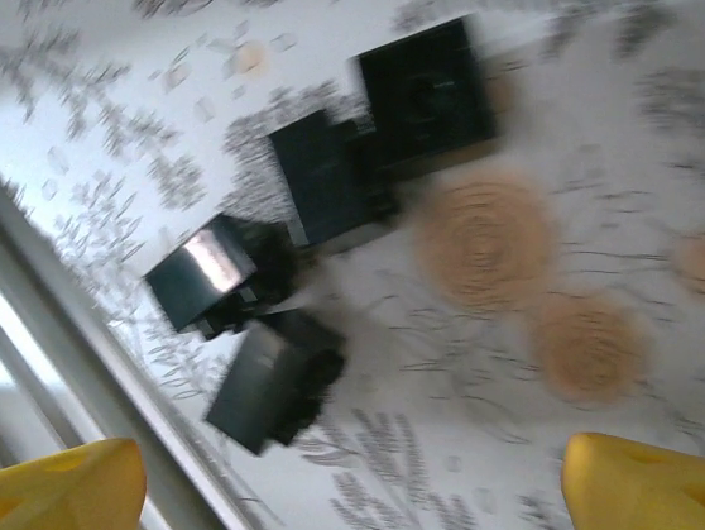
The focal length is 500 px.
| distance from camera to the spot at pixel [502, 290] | 0.141 m |
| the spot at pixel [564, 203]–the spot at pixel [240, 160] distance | 0.101 m |
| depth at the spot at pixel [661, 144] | 0.132 m |
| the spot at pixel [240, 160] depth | 0.163 m |
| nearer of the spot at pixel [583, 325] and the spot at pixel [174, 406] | the spot at pixel [583, 325] |
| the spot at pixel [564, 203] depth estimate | 0.138 m |
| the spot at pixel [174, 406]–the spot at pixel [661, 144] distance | 0.169 m |
